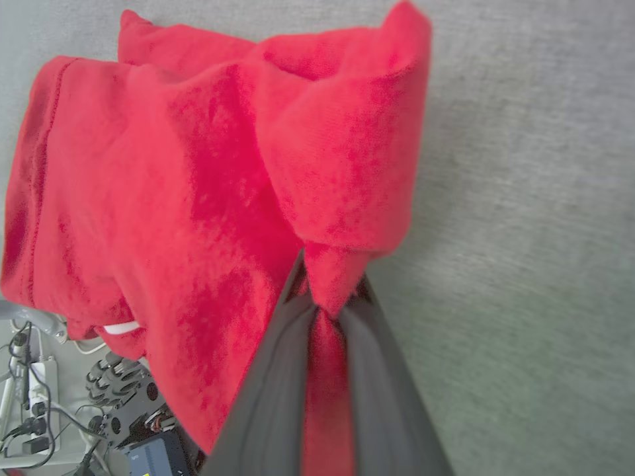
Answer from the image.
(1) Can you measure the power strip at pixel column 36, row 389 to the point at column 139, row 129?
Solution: About 109.3 centimeters.
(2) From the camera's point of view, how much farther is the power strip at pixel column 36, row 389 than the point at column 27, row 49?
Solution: About 57.5 centimeters.
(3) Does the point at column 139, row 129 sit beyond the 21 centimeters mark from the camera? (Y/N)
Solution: N.
